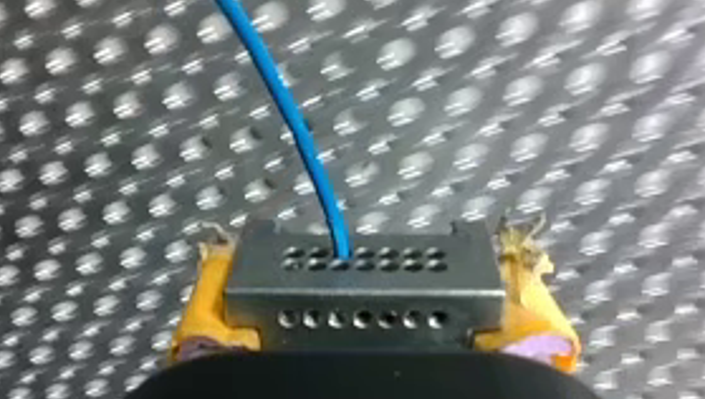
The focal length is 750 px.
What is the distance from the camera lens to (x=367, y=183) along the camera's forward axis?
280 millimetres

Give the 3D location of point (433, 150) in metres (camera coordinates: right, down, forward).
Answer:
(0.029, -0.018, 0.270)

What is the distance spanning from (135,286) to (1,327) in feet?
0.24

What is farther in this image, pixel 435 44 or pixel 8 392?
pixel 8 392

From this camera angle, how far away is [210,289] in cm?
12.7

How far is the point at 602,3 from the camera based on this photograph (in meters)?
0.24

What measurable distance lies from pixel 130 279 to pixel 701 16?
0.23 m

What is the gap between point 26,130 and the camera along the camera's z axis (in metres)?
0.29

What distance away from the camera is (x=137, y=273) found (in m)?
0.31

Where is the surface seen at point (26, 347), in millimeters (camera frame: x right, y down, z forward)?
(-147, 67, 341)

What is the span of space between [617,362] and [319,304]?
211mm

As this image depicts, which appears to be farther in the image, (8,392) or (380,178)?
(8,392)

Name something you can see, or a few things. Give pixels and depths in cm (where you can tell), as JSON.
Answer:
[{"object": "blue cable", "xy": [259, 56]}, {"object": "grey connector", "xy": [360, 289], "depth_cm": 11.7}]

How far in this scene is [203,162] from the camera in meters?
0.29

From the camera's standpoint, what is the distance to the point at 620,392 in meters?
0.30

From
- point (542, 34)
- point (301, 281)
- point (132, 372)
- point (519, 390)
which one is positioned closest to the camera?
point (519, 390)

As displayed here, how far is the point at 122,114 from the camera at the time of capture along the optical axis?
28.5cm

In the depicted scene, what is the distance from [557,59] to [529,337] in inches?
6.11
